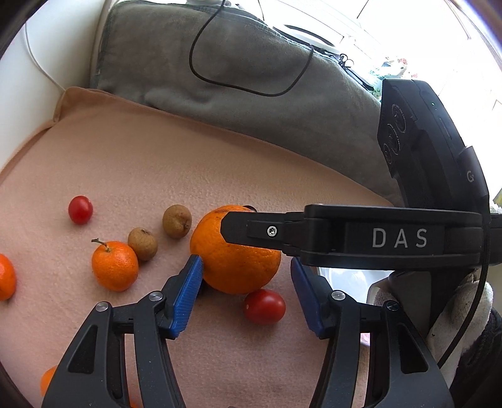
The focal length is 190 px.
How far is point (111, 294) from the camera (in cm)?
10.7
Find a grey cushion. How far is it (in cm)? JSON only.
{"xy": [326, 119], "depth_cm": 26.8}
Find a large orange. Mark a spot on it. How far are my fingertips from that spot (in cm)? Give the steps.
Where the fingertips would meet: pixel (247, 259), depth ~ 13.1 cm
Large orange: pixel (234, 269), depth ~ 11.6 cm
Ahead = object depth - fingertip depth = 11.6 - 13.1 = -1.5 cm
Right of the fingertips ~ -0.8 cm
Down from the fingertips ~ 0.3 cm
Distance = sqrt(ahead**2 + right**2 + down**2) = sqrt((-1.5)**2 + (-0.8)**2 + 0.3**2) = 1.7 cm
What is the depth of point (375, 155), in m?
0.33
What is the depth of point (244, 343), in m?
0.12
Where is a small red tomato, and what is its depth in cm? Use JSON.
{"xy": [264, 305], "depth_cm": 13.0}
